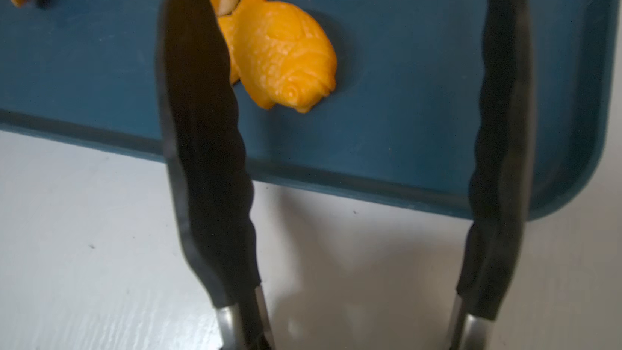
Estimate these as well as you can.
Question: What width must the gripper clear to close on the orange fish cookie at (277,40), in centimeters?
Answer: It's about 4.8 centimeters across.

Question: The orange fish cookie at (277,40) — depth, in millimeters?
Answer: That's 96 millimeters.

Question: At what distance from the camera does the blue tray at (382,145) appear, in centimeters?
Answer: Roughly 10.6 centimeters from the viewpoint.

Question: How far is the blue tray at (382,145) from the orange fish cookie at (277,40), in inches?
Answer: Around 2.2 inches, point to point.

